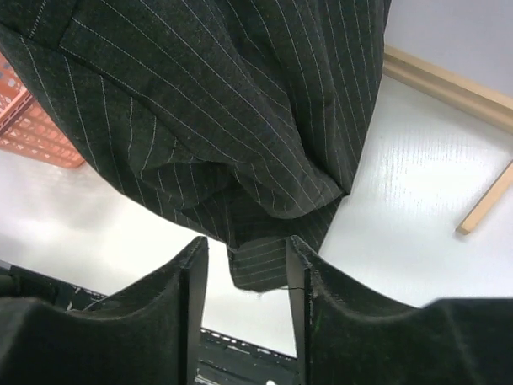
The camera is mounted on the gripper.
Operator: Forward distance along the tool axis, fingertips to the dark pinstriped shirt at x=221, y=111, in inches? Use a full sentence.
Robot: The forward distance from the fingertips along the gripper's pointing direction to the dark pinstriped shirt at x=221, y=111 is 2.7 in.
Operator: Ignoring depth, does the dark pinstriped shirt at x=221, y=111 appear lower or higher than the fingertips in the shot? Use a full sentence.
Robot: The dark pinstriped shirt at x=221, y=111 is higher in the shot.
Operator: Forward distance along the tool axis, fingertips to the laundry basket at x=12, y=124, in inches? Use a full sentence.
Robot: The forward distance from the fingertips along the gripper's pointing direction to the laundry basket at x=12, y=124 is 10.8 in.
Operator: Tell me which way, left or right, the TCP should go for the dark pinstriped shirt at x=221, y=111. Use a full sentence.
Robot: To bring the tool in line with the dark pinstriped shirt at x=221, y=111, nudge it left.
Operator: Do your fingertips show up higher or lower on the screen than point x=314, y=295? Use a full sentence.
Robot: The fingertips are higher in the image.
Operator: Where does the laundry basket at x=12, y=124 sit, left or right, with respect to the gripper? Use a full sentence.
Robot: Relative to the end effector, the laundry basket at x=12, y=124 falls on the left.
